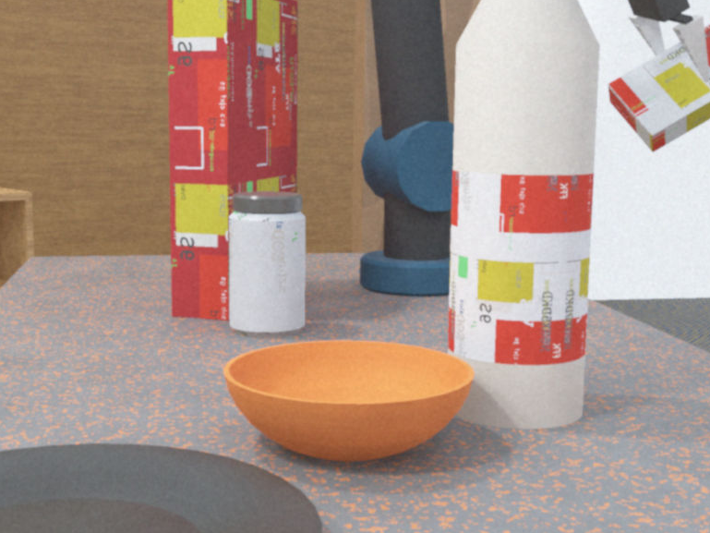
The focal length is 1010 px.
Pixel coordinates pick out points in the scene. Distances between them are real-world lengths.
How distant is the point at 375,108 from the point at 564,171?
1407 mm

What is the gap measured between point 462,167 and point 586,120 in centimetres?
7.9

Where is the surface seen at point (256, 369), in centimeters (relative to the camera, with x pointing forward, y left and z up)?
(61.4, 6.0, -6.3)

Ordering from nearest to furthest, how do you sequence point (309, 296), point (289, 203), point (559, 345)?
point (559, 345) < point (289, 203) < point (309, 296)

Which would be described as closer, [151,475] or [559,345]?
[151,475]

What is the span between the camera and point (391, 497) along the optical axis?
503 mm

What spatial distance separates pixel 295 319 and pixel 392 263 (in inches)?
8.76

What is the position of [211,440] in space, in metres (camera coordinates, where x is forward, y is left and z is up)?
(0.587, 0.084, -0.101)

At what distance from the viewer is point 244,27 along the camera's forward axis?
921 millimetres

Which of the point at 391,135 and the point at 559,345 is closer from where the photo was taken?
the point at 559,345

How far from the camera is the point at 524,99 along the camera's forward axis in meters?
0.587

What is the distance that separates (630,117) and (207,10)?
0.562 meters

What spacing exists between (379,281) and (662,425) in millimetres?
477

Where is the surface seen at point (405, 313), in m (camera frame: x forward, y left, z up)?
(0.968, -0.049, -0.045)

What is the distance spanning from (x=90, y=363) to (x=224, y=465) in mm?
291

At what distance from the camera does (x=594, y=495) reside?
1.672 feet

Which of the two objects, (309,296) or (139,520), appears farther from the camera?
(309,296)

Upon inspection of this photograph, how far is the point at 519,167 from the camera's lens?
59.3cm

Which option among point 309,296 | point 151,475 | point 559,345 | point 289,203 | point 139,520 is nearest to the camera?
point 139,520

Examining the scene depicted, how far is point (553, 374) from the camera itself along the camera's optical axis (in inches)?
24.20

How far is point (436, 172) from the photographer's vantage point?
3.437ft

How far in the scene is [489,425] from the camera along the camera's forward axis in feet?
2.039

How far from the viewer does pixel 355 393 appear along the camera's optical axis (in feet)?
2.083
